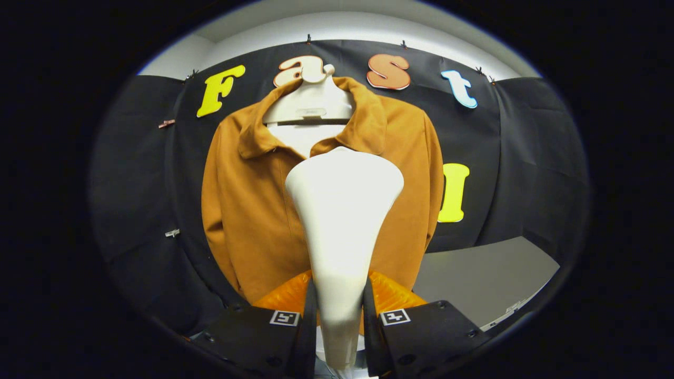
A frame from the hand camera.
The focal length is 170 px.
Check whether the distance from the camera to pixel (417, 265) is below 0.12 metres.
No.

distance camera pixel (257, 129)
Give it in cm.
About 21.4 centimetres.

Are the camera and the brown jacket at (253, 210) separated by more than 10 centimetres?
Yes.

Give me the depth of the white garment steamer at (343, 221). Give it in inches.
About 4.6 inches.

